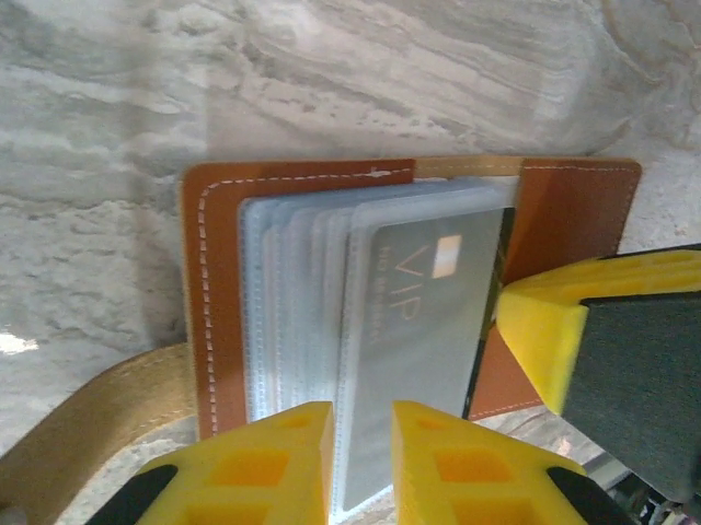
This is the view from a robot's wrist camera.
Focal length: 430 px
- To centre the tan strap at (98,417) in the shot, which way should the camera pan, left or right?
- left
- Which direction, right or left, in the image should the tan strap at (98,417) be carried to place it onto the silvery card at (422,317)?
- right
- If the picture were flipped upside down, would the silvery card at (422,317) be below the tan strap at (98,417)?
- yes
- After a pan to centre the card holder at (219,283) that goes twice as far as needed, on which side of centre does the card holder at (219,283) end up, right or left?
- right
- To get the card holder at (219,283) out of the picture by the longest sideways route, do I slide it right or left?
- right
